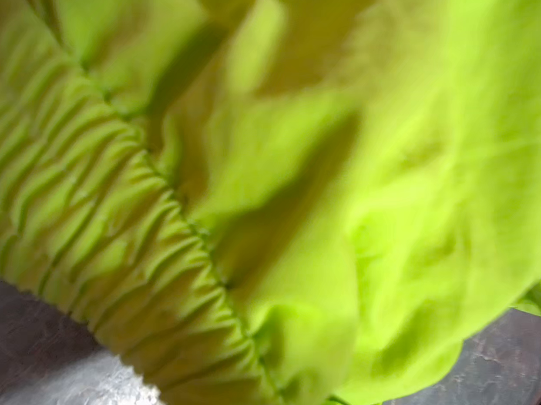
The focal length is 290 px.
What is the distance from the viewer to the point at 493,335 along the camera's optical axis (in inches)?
11.62

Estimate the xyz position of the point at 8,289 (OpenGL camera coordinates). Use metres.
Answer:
(-0.101, -0.031, -0.105)

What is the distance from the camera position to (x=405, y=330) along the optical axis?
14.1 cm

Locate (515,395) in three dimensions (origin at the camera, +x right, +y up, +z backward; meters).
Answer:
(0.257, -0.192, -0.316)

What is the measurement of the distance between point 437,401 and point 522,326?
160 millimetres

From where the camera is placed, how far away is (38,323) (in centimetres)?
10.9

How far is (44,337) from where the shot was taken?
0.359ft

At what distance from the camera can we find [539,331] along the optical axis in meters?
0.35

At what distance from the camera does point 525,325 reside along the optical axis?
1.085 feet

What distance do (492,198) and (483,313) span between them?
0.06 meters

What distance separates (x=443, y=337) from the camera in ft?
0.47

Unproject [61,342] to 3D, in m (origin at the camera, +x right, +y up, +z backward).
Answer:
(-0.086, -0.054, -0.112)

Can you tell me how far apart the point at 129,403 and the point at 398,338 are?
127mm

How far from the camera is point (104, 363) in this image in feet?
0.39

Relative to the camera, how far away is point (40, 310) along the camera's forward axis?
109 millimetres
